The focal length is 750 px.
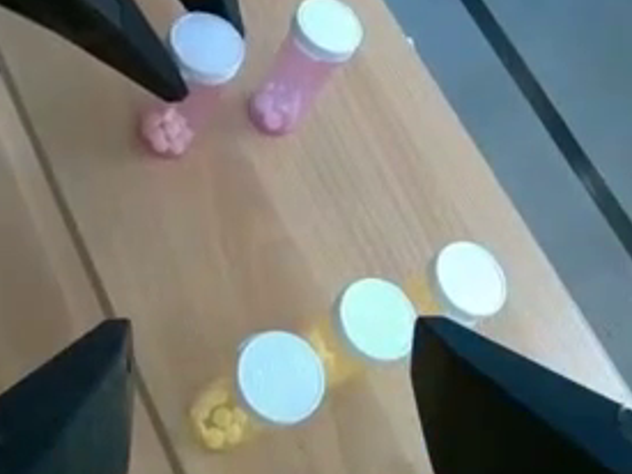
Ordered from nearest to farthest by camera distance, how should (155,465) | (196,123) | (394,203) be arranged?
(196,123) → (394,203) → (155,465)

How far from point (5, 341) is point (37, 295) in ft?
0.103

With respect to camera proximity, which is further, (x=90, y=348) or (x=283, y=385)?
(x=283, y=385)

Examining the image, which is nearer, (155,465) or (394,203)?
(394,203)

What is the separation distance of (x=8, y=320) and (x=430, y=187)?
0.231m

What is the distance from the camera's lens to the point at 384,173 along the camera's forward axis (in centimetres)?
34.3

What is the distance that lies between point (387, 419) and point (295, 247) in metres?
0.076

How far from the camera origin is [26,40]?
29.1cm

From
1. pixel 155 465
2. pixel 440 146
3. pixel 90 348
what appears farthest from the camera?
pixel 155 465

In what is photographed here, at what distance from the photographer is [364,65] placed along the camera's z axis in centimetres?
36.7

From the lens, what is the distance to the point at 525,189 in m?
1.826

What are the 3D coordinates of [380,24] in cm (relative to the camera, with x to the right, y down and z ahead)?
(3.1, -10.8, 38.3)

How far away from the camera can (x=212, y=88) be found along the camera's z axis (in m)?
0.320

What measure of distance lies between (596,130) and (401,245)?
1844 millimetres

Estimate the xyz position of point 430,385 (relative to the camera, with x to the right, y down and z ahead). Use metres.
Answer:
(0.015, 0.020, 0.102)

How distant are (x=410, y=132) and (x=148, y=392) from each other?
0.180 m

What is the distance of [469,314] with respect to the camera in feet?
0.808

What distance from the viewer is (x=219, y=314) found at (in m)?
0.279

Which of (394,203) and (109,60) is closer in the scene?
(109,60)

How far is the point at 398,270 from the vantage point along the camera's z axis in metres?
0.323

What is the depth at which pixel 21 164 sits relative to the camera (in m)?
0.426

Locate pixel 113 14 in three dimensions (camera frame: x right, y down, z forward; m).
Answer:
(-0.071, -0.078, 0.252)

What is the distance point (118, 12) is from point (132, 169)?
0.063 metres
